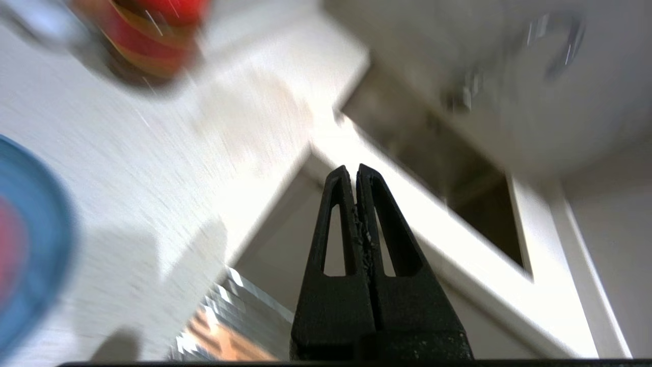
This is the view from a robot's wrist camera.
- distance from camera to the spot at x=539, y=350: 0.601 m
